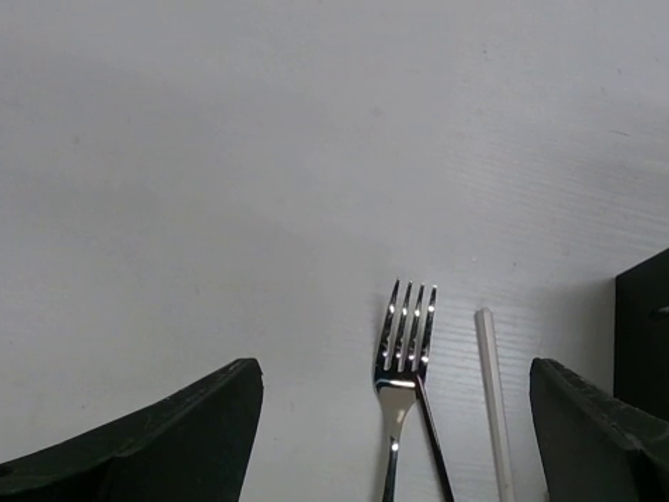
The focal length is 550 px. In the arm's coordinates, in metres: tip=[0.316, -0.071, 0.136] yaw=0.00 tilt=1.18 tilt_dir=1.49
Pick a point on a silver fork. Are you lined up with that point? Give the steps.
Silver fork: pixel (398, 373)
Spot straight below the gripper: (354, 415)
Error right in the picture ≈ 0.021 m
Error up in the picture ≈ 0.020 m
Picture right, in the arm's axes = (cos(yaw), sin(yaw)) = (cos(0.00), sin(0.00)) = (1.000, 0.000)
Picture up, in the arm's axes = (-sin(yaw), cos(yaw)) = (0.000, 1.000)
Move = error right × picture right + error up × picture up = 0.021 × (1.000, 0.000) + 0.020 × (0.000, 1.000) = (0.021, 0.020) m
Target = tip + move = (0.316, -0.071) + (0.021, 0.020) = (0.337, -0.051) m
Distance to move = √(0.021² + 0.020²) = 0.029 m
Lined up (within 0.02 m)? 0.029 ≥ 0.02, so no
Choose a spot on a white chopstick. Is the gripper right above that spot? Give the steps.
White chopstick: pixel (482, 318)
Spot straight below the gripper: (354, 415)
Error right in the picture ≈ 0.065 m
Error up in the picture ≈ 0.050 m
Picture right, in the arm's axes = (cos(yaw), sin(yaw)) = (cos(0.00), sin(0.00)) = (1.000, 0.000)
Picture up, in the arm's axes = (-sin(yaw), cos(yaw)) = (0.000, 1.000)
Move = error right × picture right + error up × picture up = 0.065 × (1.000, 0.000) + 0.050 × (0.000, 1.000) = (0.065, 0.050) m
Target = tip + move = (0.316, -0.071) + (0.065, 0.050) = (0.381, -0.021) m
Distance to move = √(0.065² + 0.050²) = 0.082 m
Lined up (within 0.02 m)? 0.082 ≥ 0.02, so no
